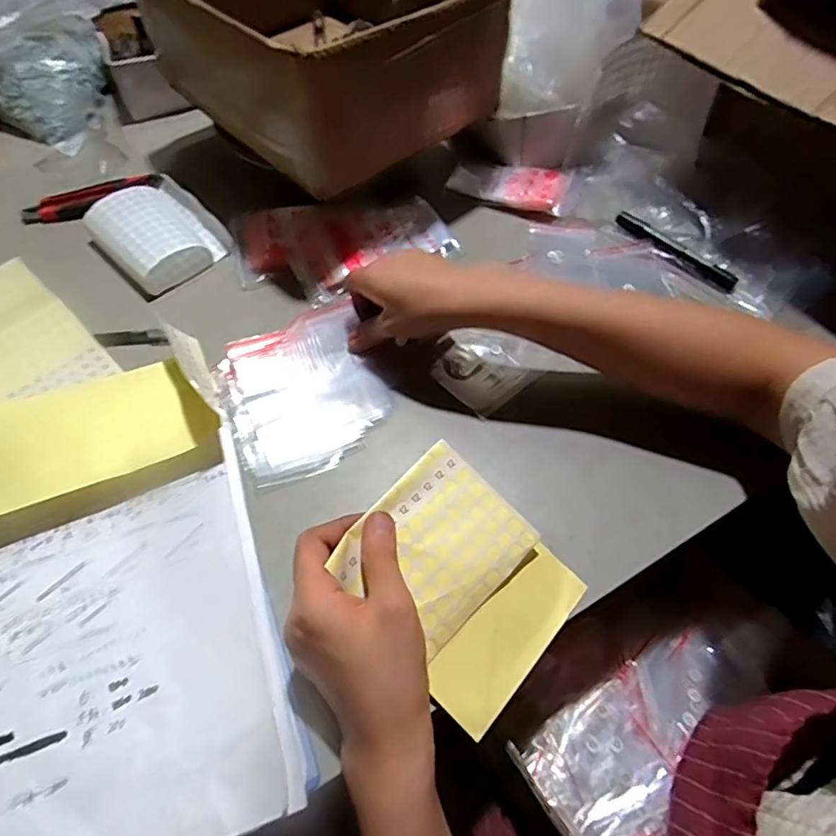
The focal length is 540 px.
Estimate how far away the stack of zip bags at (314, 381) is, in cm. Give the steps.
Endpoints: (237, 451), (389, 388)
True size ≈ 14.0 cm
Apparent size = √((389 − 237)² + (451 − 388)²) = 165 px
Depth = focal length × true size ÷ apparent size = 540 × 14.0 ÷ 165 = 45.8 cm
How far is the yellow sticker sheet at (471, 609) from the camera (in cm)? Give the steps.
Endpoints: (373, 504), (536, 664)
True size ≈ 14.9 cm
Apparent size = √((536 − 373)² + (664 − 504)²) = 228 px
Depth = focal length × true size ÷ apparent size = 540 × 14.9 ÷ 228 = 35.3 cm
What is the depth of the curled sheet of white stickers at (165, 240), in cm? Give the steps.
Endpoints: (115, 191), (196, 276)
True size ≈ 12.2 cm
Apparent size = √((196 − 115)² + (276 − 191)²) = 117 px
Depth = focal length × true size ÷ apparent size = 540 × 12.2 ÷ 117 = 56.3 cm
